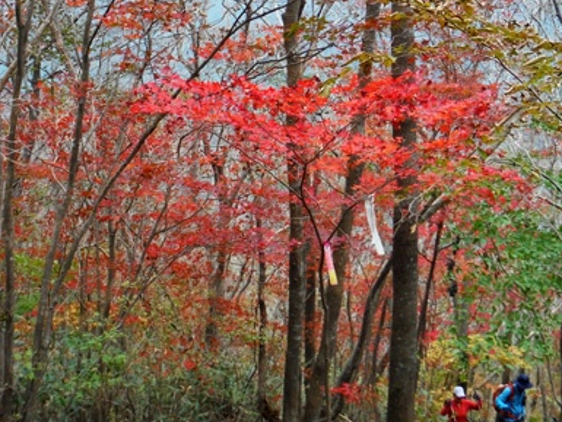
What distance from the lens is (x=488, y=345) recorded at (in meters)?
8.85

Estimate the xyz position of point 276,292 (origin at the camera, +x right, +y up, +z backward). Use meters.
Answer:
(-0.08, -1.35, -12.19)

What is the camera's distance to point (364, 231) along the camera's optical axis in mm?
11882

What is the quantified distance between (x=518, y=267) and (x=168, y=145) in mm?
4948

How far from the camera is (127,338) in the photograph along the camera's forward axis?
363 inches

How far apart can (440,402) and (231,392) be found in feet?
11.0

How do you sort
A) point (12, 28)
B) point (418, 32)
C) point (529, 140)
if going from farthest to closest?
1. point (529, 140)
2. point (418, 32)
3. point (12, 28)

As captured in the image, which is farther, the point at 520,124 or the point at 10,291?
the point at 10,291

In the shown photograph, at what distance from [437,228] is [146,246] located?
14.8 feet

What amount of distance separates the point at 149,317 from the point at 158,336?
12.4 inches

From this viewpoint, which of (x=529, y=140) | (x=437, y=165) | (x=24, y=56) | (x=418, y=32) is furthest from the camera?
(x=529, y=140)

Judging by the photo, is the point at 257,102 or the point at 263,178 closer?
the point at 257,102

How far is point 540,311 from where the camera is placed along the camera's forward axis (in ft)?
31.6

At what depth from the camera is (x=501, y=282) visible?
9.35m

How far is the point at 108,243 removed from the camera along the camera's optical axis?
35.0ft

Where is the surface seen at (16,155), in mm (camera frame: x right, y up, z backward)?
(-3182, 668, -8689)

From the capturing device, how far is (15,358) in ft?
25.4

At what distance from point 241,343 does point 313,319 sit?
1.46m

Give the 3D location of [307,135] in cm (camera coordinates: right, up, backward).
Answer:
(22, 65, -629)

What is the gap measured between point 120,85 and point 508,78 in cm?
584

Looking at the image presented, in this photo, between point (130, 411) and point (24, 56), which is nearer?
point (24, 56)

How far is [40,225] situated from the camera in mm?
10898

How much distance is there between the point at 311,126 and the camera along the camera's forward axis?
647cm
